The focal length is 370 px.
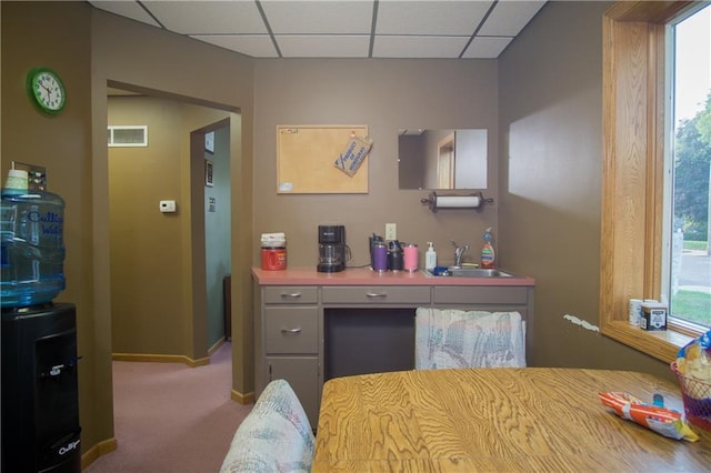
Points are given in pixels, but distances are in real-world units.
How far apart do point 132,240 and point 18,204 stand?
1987 mm

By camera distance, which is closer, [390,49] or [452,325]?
[452,325]

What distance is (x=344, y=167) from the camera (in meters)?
2.70

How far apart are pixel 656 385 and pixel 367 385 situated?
88 cm

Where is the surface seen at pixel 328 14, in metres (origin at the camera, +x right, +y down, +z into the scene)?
(-0.16, -1.27, 2.10)

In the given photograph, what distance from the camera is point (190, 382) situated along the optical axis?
304 centimetres

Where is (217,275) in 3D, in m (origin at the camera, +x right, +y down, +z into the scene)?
(-1.45, 0.41, 3.84)

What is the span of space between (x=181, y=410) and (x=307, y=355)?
1124 millimetres

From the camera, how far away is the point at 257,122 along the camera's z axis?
2.72m

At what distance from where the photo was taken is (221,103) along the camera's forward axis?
255 cm

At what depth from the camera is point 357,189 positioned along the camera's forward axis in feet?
8.95

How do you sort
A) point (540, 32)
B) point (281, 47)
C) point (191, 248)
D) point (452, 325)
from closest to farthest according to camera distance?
point (452, 325), point (540, 32), point (281, 47), point (191, 248)

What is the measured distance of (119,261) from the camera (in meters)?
3.42

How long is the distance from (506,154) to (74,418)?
283 centimetres

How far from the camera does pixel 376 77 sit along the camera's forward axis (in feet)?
8.85

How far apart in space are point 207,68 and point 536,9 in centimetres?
207

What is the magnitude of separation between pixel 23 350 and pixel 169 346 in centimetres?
216

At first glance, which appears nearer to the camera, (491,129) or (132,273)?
(491,129)

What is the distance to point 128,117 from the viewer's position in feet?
11.1

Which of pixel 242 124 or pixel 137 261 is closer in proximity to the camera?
pixel 242 124

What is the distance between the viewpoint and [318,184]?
8.96ft

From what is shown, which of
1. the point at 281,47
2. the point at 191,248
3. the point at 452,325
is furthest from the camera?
the point at 191,248

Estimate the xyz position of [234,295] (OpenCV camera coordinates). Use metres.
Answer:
(-0.89, 0.44, 2.70)
